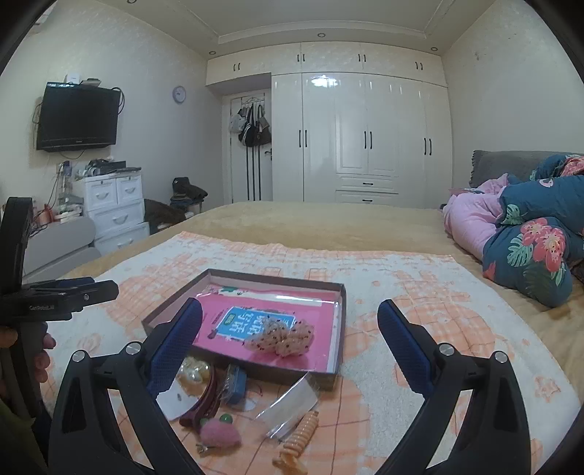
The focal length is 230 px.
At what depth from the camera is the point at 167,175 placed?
2183 mm

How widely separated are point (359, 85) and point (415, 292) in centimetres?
275.8

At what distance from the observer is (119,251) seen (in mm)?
664

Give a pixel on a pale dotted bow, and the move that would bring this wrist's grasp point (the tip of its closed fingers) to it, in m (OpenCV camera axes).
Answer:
(283,337), offset (-0.011, 0.101, 0.168)

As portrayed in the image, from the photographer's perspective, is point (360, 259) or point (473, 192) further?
point (473, 192)

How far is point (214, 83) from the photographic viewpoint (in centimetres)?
250.6

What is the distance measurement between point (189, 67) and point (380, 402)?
3.398 m

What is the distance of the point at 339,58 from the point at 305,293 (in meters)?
3.010

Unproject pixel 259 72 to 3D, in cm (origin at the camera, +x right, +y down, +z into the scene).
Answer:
(-40.7, -223.2, 235.4)

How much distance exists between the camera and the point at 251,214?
1.315 metres

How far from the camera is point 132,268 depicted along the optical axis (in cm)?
53.2

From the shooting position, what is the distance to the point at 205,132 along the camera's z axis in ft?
9.135

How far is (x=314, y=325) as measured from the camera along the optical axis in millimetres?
360

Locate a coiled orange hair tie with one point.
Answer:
(300, 436)

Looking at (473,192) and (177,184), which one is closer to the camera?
(473,192)

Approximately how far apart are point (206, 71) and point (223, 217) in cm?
278.0

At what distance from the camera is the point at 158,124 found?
186.0cm

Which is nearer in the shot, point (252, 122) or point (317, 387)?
point (317, 387)

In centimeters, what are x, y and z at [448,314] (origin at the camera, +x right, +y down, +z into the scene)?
(30.7, 14.4, 33.8)
